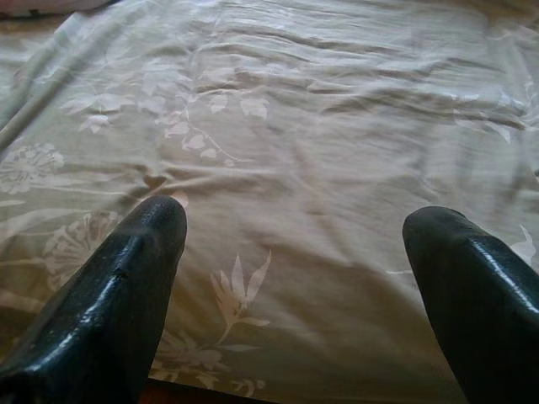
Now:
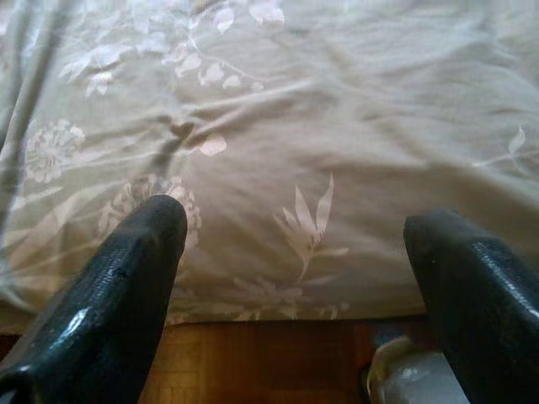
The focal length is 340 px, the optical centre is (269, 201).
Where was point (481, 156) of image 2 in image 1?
[395, 267]
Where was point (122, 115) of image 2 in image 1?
[104, 155]
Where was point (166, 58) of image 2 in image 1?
[160, 119]
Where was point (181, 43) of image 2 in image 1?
[177, 111]
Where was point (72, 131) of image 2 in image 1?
[54, 156]
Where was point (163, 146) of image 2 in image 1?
[132, 191]
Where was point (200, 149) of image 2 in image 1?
hidden
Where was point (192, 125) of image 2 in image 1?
[163, 180]
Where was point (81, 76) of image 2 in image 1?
[80, 112]
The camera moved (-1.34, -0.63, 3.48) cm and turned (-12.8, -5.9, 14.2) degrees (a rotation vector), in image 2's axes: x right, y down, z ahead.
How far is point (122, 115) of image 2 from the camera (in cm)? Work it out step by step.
Match in image 1: (104, 155)
Lens distortion: small
Corrected for the turn = (104, 155) rotated by (12.8, 5.9, -14.2) degrees = (124, 117)
Shift in x = 124 - 122 = 2 px, too small to triangulate
Depth by eye ≈ 29.6 cm
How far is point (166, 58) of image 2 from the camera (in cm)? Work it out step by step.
Match in image 1: (160, 119)
Lens distortion: small
Corrected for the turn = (160, 119) rotated by (12.8, 5.9, -14.2) degrees = (164, 65)
Shift in y = 65 - 58 = 7 px, too small to triangulate
Depth by eye ≈ 31.5 cm
